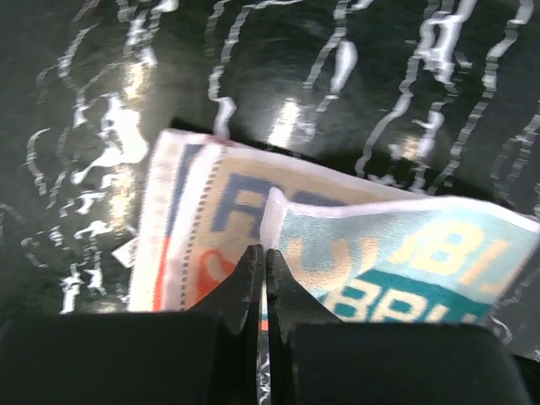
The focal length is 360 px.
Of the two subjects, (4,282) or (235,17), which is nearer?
(235,17)

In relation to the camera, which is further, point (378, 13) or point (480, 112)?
point (480, 112)

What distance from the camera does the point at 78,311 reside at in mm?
246

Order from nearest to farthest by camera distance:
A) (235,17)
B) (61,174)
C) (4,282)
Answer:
(235,17) → (61,174) → (4,282)

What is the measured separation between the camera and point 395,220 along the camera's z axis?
21.5 cm

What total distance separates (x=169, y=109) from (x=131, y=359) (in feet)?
0.60

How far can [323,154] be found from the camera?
0.727 feet

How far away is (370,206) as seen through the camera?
0.21 m

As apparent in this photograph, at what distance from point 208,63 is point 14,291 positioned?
0.20m

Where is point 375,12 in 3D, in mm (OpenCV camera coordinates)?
(57, -102, 192)

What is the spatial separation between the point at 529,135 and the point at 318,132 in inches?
5.68

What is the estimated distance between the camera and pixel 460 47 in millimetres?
205

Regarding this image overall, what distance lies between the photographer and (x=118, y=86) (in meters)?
0.19

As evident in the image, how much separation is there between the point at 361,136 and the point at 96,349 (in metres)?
0.21

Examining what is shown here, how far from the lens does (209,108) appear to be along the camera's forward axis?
0.662 feet

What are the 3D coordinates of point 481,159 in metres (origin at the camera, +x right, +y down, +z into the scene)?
(0.141, -0.029, 0.237)

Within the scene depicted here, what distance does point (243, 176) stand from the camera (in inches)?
8.14

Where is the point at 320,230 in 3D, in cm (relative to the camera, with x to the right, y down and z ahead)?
(2.9, 1.7, 20.8)

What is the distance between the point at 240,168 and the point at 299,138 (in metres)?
0.04

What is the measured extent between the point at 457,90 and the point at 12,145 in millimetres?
260

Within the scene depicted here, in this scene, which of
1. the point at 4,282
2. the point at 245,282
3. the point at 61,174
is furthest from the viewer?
the point at 4,282

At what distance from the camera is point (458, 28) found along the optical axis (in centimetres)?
20.1

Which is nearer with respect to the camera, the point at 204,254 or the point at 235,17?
the point at 235,17
